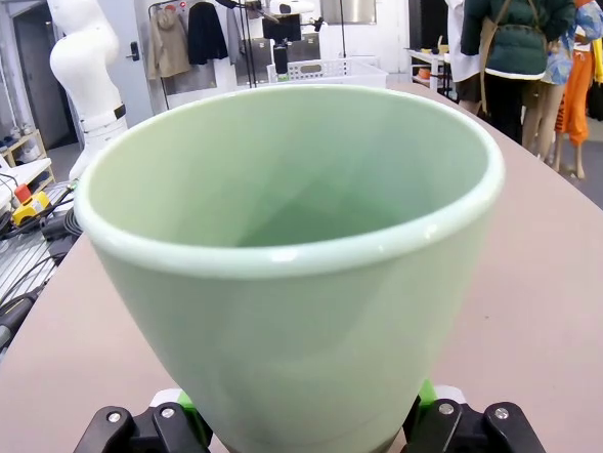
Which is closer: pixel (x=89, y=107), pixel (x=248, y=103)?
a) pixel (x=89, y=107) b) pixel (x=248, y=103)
b
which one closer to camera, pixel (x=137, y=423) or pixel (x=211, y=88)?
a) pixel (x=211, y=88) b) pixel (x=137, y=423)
b
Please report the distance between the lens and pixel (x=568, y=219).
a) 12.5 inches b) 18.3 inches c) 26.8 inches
a
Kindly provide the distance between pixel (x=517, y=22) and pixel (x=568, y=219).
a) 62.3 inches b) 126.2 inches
a
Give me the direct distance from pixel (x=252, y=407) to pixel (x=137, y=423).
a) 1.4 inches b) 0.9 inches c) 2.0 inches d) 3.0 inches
c
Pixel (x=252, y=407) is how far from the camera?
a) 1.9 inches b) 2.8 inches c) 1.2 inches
b
